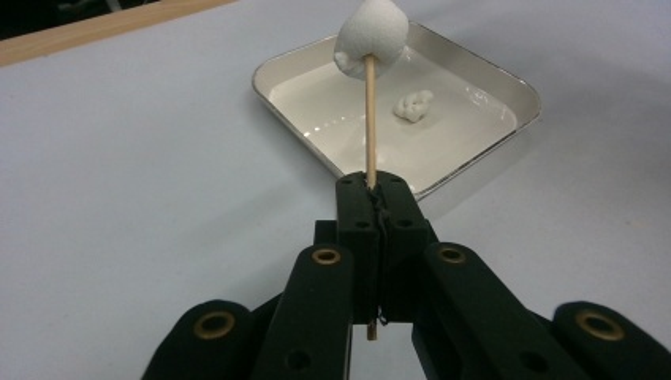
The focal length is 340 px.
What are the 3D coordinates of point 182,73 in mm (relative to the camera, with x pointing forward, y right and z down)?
(262, -116, -89)

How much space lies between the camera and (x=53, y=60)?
0.271 metres

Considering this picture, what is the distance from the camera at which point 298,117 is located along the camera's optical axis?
0.749 feet

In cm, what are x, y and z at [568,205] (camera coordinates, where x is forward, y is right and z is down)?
(18.9, 13.1, 0.9)

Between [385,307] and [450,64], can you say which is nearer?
[385,307]

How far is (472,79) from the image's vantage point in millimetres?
251

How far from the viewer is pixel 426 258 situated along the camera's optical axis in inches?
2.85

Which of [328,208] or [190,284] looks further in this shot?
[328,208]

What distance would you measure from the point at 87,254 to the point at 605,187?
0.282 m

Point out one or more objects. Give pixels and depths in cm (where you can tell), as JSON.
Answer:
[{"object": "tray", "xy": [507, 91], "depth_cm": 23.5}, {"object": "skewer", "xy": [369, 119]}]

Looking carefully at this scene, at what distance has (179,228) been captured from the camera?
0.579ft

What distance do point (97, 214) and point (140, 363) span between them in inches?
3.42

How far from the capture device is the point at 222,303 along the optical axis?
0.062 m

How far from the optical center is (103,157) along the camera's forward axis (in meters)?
0.207

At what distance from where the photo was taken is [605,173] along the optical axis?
8.04 inches

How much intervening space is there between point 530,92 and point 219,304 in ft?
0.773

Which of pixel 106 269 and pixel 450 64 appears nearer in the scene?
pixel 106 269

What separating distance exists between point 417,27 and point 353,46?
175 millimetres
